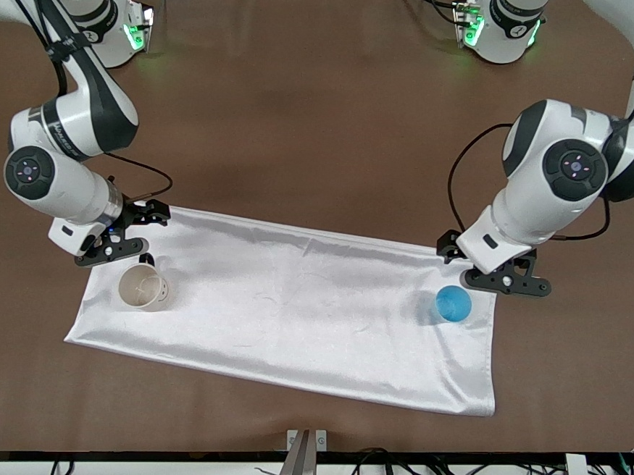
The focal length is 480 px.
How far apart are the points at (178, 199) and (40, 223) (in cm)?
32.9
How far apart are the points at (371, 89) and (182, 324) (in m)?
0.741
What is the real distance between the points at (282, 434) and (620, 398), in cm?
69.2
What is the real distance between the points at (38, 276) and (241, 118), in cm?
60.5
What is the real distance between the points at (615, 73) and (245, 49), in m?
0.965
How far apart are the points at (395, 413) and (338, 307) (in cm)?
24.1
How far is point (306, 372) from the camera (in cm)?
99.3
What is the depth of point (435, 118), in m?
1.202
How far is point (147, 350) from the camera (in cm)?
101.2
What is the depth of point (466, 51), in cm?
127.1
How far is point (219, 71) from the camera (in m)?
1.260
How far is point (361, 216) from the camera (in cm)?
111.8
